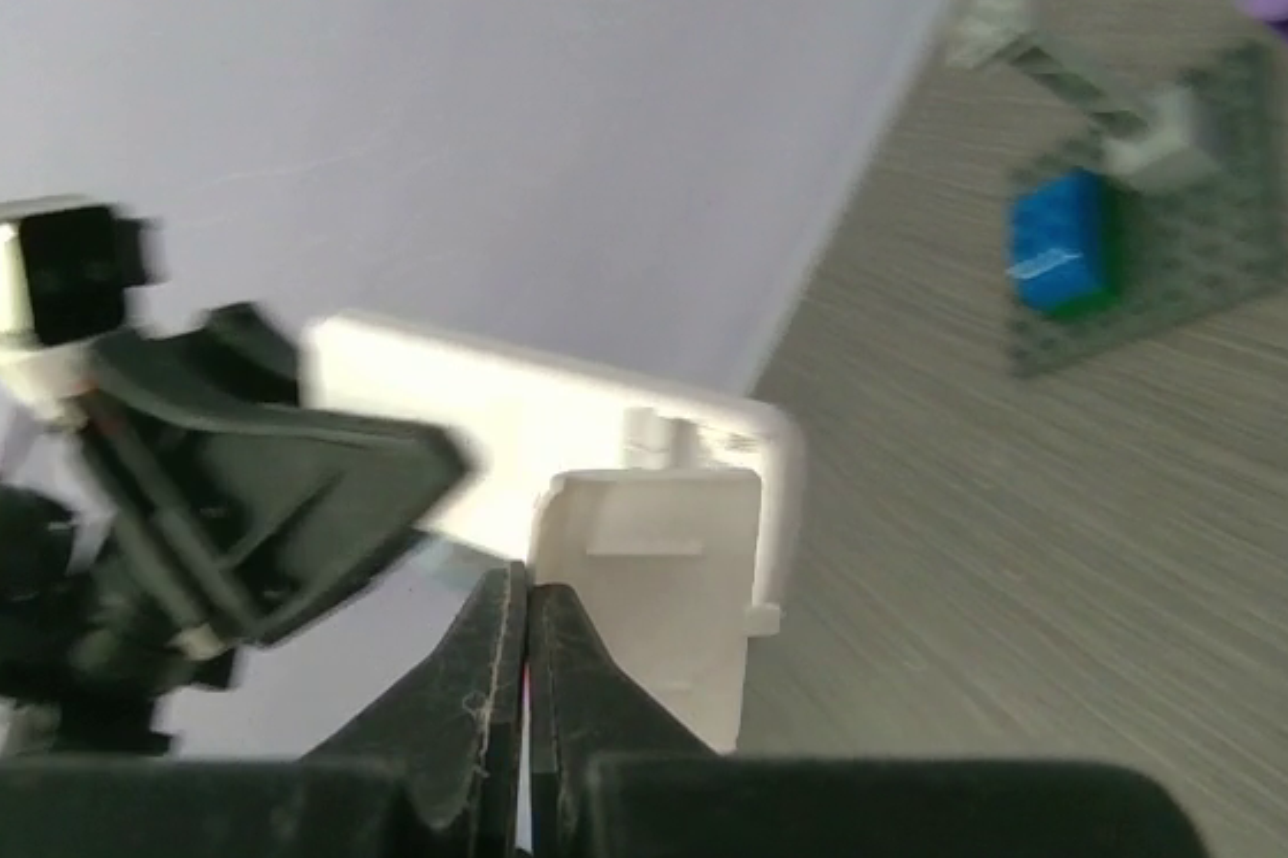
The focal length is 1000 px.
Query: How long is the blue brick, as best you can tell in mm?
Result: 63mm
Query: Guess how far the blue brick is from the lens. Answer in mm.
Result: 461mm
